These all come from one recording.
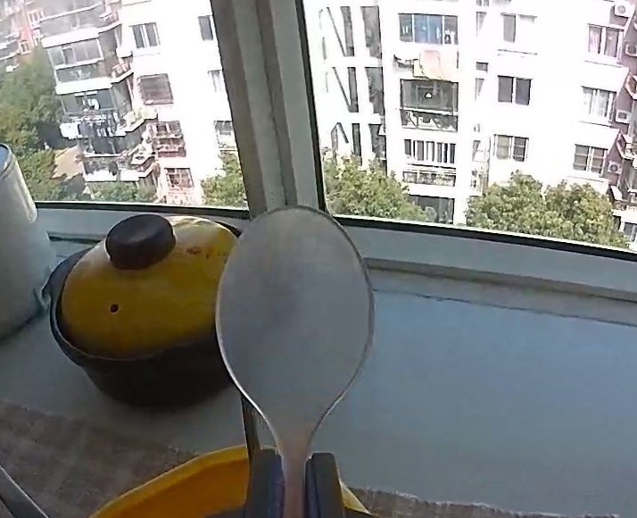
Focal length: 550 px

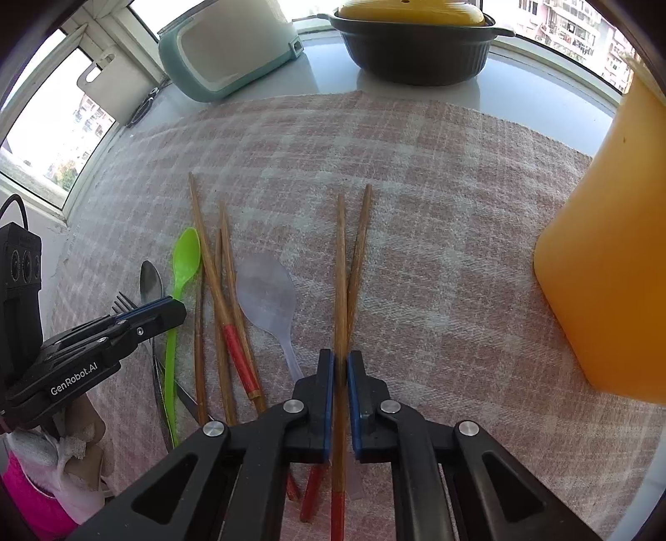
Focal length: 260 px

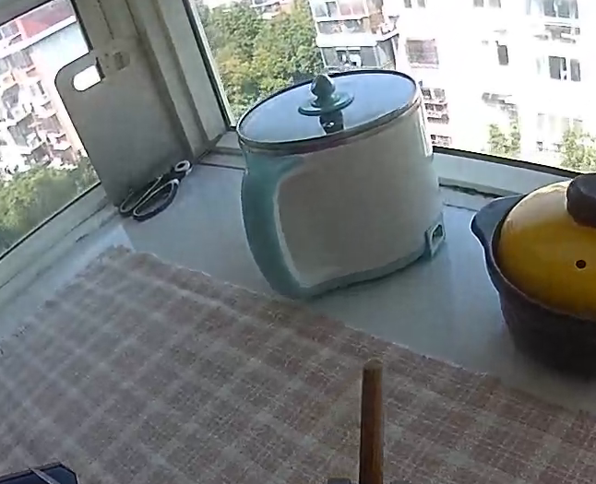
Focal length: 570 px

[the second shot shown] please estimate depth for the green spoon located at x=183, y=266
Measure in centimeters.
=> approximately 16.8 centimeters
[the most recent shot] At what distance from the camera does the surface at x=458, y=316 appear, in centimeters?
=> approximately 44.6 centimeters
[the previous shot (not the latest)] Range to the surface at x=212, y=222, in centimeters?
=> approximately 18.4 centimeters
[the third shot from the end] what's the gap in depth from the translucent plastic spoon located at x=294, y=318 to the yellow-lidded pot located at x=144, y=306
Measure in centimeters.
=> approximately 20.8 centimeters
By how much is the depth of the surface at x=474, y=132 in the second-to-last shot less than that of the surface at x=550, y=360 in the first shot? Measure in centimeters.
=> 25.1 centimeters
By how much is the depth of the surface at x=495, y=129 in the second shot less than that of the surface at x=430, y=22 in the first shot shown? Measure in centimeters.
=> 24.7 centimeters
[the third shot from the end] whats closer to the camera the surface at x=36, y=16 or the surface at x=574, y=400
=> the surface at x=574, y=400
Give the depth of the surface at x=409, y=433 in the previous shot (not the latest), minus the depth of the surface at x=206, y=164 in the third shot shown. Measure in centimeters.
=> -79.5 centimeters
